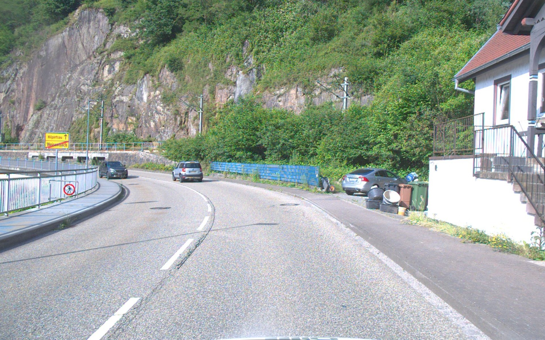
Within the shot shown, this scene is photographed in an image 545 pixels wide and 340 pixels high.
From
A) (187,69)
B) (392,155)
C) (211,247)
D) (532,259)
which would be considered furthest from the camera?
(187,69)

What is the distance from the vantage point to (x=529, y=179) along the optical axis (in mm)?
8959

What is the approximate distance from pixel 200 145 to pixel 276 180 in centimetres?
2152

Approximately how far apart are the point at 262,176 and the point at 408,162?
1049cm

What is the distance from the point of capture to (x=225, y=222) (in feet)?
41.7

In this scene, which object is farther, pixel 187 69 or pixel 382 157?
pixel 187 69

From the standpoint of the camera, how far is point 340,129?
35189 millimetres

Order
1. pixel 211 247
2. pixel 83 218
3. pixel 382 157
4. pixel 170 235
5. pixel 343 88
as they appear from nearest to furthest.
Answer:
pixel 211 247, pixel 170 235, pixel 83 218, pixel 382 157, pixel 343 88

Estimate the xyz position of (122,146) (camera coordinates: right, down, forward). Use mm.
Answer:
(-25025, -3137, 74323)

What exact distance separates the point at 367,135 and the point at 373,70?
18.8 metres

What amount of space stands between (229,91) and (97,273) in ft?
187

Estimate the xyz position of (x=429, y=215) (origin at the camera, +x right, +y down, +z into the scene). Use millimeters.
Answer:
(4569, 1366, 13699)

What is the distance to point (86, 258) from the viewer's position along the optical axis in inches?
318

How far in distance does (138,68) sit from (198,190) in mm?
51093

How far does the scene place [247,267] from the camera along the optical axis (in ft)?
23.4

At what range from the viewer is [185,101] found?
67.5 m

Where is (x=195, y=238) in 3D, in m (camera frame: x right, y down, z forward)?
(-1.76, 1.48, 9.95)

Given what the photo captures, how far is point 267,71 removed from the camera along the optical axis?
61.8 m

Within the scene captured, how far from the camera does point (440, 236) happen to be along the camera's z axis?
379 inches

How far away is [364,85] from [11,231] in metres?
44.0

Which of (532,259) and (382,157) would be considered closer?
(532,259)

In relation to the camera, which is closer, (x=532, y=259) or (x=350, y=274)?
(x=350, y=274)

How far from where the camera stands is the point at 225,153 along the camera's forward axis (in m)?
42.5
